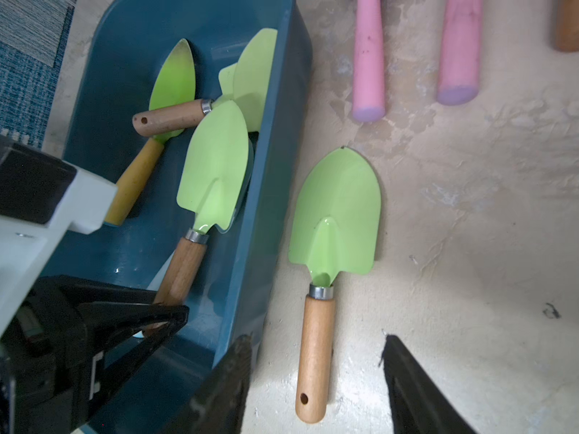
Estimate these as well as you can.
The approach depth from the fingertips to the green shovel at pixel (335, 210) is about 11 cm.
